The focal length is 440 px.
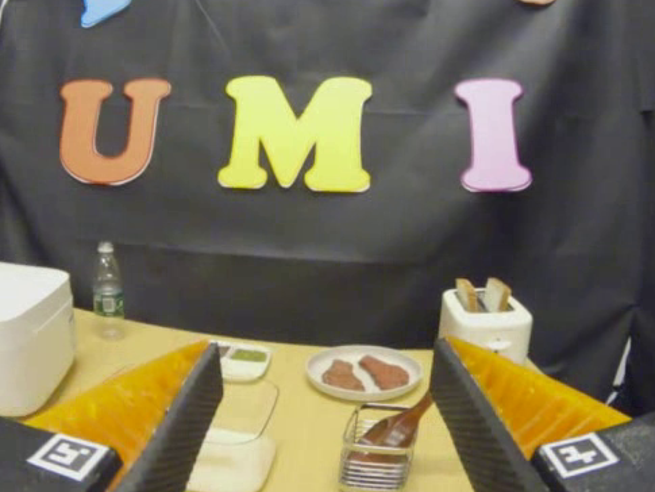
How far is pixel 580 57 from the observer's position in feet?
2.901

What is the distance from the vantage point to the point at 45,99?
88.5 cm

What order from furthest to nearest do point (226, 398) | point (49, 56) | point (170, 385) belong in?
point (49, 56) > point (226, 398) > point (170, 385)

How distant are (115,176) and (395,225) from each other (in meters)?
0.693

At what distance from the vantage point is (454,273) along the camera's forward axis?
3.233ft

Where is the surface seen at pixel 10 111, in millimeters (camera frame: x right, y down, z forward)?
(-848, -362, 870)

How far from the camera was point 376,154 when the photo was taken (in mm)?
969

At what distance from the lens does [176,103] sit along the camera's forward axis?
963mm

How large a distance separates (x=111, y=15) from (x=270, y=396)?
110.7cm

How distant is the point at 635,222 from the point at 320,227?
811 millimetres

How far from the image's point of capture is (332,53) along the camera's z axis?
955mm

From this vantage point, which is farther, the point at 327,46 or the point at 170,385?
the point at 327,46

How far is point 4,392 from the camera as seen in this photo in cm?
43.3

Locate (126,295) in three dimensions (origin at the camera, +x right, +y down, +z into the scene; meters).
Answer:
(-0.494, 0.154, 0.992)

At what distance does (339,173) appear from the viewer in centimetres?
98.1

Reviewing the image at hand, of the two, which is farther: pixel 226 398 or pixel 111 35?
pixel 111 35

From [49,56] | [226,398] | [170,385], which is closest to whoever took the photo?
[170,385]

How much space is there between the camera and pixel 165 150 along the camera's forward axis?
97.4 cm

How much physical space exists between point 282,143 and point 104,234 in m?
0.511

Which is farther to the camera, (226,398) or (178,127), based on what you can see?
(178,127)

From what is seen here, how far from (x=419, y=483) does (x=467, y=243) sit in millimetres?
654

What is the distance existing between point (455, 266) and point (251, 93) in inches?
26.53

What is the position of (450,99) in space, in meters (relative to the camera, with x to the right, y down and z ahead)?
(0.294, -0.384, 0.939)
